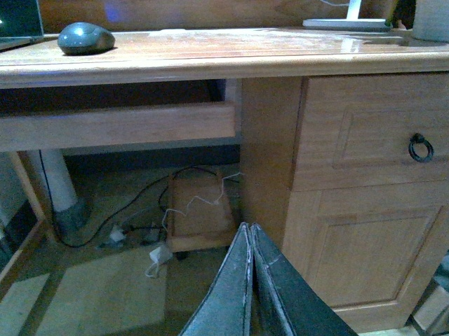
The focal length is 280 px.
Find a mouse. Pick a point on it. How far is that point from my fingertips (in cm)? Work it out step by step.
Where the fingertips would meet: at (246, 234), depth ≈ 10.0 cm
Mouse: at (85, 37), depth ≈ 37.7 cm
Forward = object depth - fingertip depth = 37.7 - 10.0 = 27.7 cm
Right of the fingertips ≈ -19.7 cm
Down from the fingertips ≈ -20.6 cm
Straight-line distance = √(forward² + right² + down²) = √(27.7² + (-19.7)² + (-20.6)²) = 39.7 cm
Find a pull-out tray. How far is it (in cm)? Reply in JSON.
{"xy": [118, 124], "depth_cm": 34.9}
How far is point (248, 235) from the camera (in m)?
0.091
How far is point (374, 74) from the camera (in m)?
0.393
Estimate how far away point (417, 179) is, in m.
0.511
